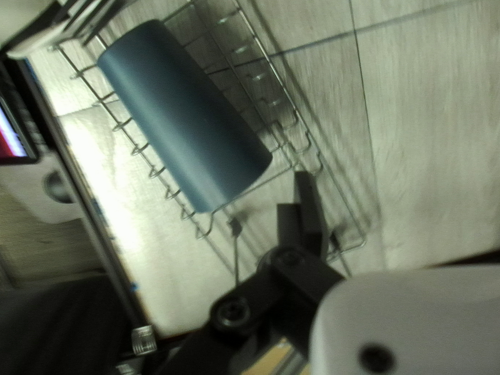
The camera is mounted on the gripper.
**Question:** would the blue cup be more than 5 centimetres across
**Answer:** Yep.

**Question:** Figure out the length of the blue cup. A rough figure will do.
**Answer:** 15 centimetres or so.

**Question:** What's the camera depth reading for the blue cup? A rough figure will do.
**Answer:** Around 30 centimetres.

